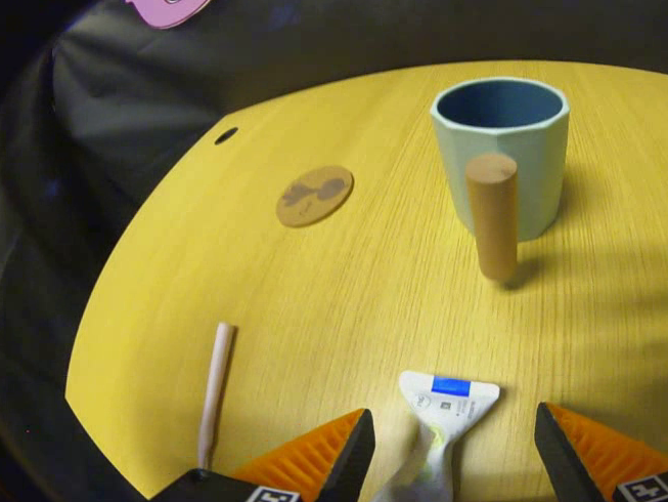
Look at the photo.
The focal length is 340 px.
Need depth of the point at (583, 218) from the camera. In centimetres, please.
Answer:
17.8 centimetres, roughly.
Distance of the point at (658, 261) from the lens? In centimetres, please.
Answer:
Depth: 13.2 centimetres.
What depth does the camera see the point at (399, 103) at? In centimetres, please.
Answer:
The depth is 38.7 centimetres.
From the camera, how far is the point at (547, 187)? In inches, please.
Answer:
It's roughly 6.1 inches from the lens.
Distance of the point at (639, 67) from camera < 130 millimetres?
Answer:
No
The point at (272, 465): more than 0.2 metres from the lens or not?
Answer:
No
